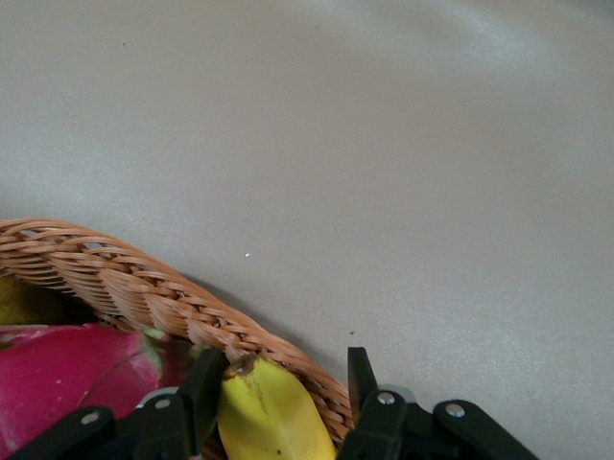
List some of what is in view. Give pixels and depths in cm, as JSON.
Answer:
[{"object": "magenta dragon fruit", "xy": [57, 375], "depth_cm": 13.6}, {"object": "yellow banana", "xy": [265, 411], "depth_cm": 14.7}, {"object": "oval wicker basket", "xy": [125, 278], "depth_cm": 17.8}]

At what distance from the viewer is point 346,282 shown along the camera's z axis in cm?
24.3

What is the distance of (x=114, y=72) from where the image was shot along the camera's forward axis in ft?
0.92

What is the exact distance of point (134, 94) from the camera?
27.7 centimetres

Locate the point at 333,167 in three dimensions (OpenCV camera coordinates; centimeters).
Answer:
(1.7, -4.5, 26.3)

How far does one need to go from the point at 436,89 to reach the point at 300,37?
11.3cm

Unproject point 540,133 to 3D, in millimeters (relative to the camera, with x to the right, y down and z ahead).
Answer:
(169, -72, 270)

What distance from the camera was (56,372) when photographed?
0.450 feet

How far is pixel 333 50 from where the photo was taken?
0.29 metres

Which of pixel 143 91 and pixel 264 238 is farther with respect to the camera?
pixel 143 91

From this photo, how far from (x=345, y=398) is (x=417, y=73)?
237 millimetres

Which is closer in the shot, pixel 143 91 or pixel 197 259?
pixel 197 259

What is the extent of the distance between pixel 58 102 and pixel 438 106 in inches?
11.21

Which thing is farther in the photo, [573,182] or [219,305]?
[573,182]

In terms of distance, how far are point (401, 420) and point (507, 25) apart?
317 mm

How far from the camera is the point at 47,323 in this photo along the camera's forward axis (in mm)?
192

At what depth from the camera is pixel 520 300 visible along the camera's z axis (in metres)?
0.24

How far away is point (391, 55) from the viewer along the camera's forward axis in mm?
285
